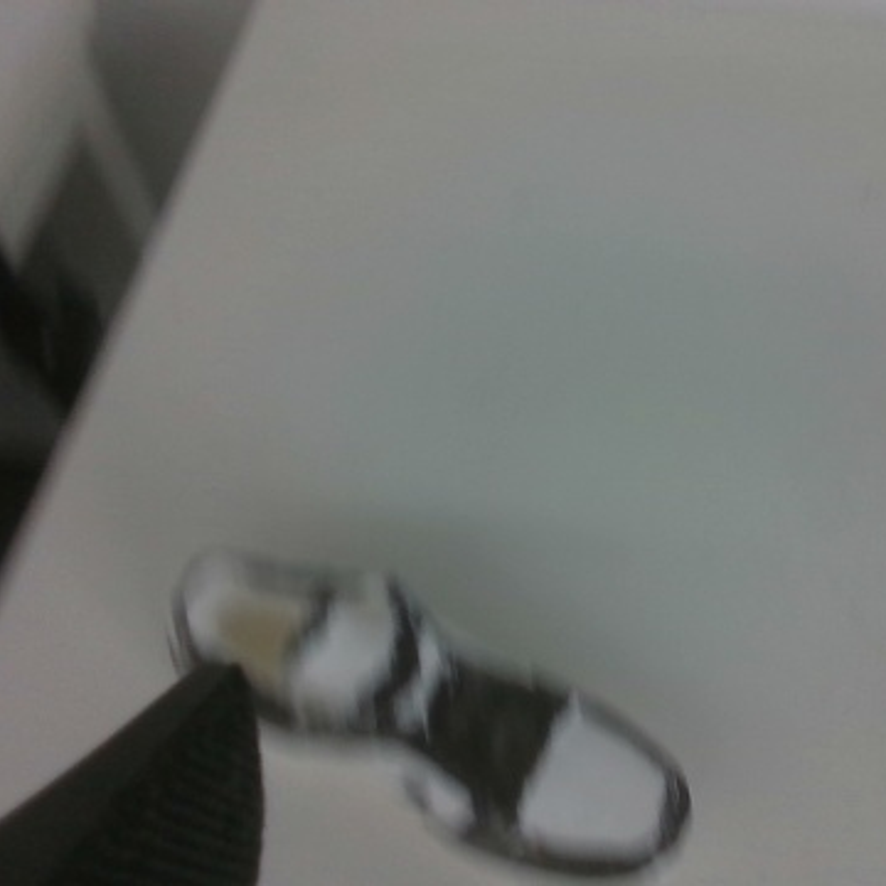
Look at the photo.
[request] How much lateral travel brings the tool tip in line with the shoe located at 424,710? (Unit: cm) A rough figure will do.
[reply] 4 cm left.
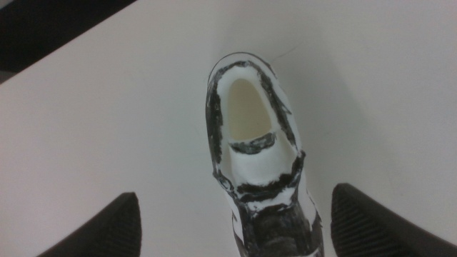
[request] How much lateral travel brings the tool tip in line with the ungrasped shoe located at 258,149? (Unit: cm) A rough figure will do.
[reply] 1 cm right.
